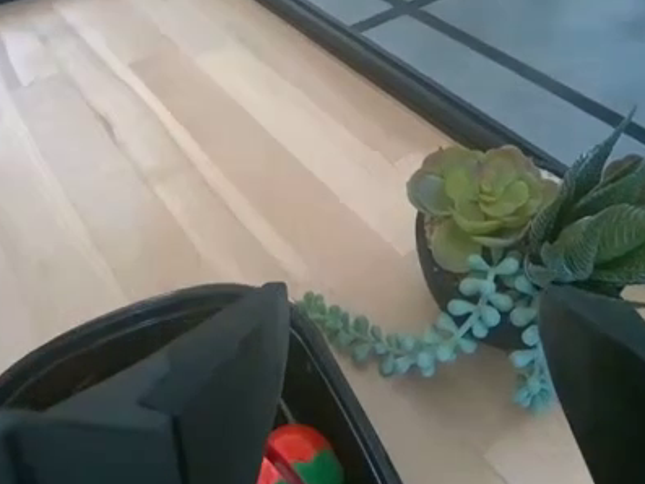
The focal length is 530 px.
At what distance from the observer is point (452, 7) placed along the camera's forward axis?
84.08 inches

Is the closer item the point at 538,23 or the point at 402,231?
the point at 402,231

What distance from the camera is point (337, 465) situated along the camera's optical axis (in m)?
0.211

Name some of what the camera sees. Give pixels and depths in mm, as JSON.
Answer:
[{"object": "strawberry", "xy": [291, 473], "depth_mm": 200}]

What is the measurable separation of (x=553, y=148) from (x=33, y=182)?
1.508 metres

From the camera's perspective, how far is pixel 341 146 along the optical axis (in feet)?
1.244

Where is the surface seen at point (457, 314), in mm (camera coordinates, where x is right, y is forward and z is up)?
(58, 224, -31)

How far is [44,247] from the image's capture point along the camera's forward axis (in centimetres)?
34.0

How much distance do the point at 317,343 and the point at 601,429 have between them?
0.515ft

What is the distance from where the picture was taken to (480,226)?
0.741 feet

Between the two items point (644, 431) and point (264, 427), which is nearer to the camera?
point (644, 431)

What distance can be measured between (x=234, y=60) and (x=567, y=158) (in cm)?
134.5

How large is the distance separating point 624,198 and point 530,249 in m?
0.041

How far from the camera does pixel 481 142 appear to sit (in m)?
0.355

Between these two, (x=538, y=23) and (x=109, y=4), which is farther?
(x=538, y=23)

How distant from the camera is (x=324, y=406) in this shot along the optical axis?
0.225 meters

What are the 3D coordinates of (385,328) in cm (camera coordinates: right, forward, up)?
(3.4, 28.2, -4.6)

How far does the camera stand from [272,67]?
45.1 centimetres
